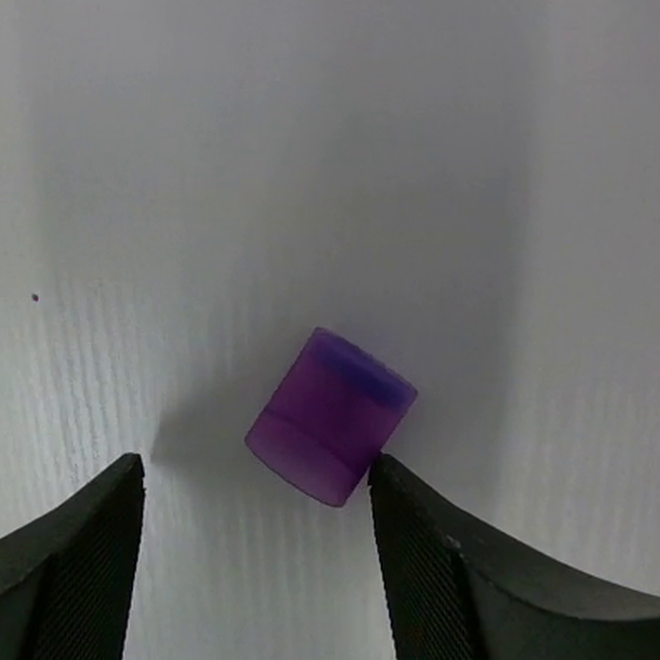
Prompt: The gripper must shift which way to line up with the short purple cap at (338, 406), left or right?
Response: Right

